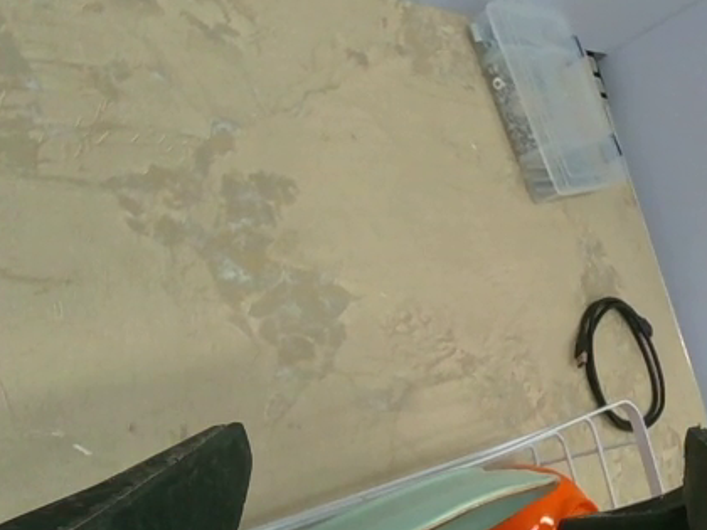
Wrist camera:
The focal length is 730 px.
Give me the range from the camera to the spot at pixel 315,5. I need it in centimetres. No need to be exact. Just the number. 61
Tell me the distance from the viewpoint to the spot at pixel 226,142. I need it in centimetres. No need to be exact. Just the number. 51
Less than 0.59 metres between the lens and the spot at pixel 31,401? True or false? true
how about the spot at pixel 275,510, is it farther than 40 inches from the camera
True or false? false
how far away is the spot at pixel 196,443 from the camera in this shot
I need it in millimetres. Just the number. 135
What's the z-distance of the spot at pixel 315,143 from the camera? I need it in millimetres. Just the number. 561
